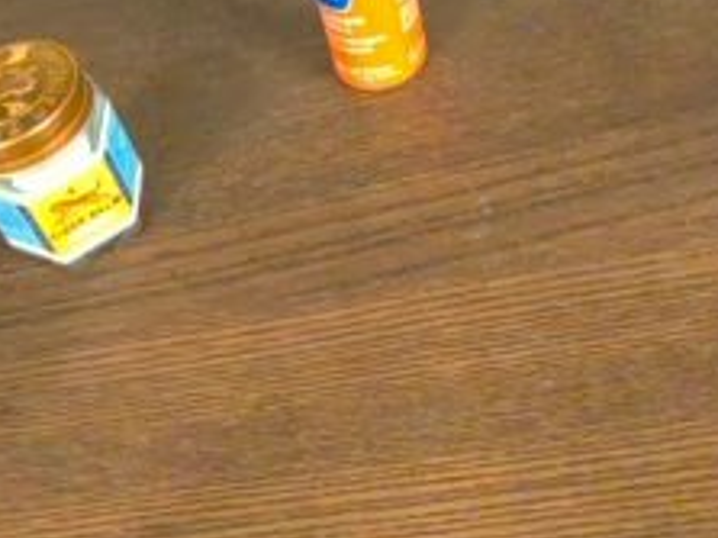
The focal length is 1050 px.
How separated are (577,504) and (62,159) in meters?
0.148

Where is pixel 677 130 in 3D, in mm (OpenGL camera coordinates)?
(82, 36, -276)

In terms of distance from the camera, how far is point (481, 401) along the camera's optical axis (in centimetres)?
23.9

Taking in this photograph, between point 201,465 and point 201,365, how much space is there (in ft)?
0.091

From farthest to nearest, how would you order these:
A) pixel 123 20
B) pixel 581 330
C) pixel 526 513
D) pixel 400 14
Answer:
pixel 123 20, pixel 400 14, pixel 581 330, pixel 526 513

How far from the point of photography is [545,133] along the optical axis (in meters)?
0.284

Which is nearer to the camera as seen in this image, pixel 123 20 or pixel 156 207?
pixel 156 207

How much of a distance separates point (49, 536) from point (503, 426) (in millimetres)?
107

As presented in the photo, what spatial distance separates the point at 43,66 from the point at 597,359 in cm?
15.4

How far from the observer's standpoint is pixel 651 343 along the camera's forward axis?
24.0cm

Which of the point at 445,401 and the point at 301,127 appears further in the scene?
the point at 301,127

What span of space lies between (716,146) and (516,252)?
0.058 meters

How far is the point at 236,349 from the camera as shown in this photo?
0.261m

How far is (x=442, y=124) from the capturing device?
293mm

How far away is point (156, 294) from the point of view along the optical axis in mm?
277

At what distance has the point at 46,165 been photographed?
259 millimetres

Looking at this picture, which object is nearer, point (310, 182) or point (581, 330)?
point (581, 330)

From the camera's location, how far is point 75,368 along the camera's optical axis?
26.7 centimetres

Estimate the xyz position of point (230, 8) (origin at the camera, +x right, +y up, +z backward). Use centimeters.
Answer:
(-4.3, 8.7, -34.4)

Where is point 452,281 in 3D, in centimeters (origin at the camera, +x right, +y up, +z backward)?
(2.2, -0.3, -26.1)

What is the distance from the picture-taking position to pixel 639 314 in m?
0.246

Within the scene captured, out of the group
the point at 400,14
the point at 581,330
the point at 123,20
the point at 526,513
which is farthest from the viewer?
the point at 123,20

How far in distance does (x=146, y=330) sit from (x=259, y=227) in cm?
4.2
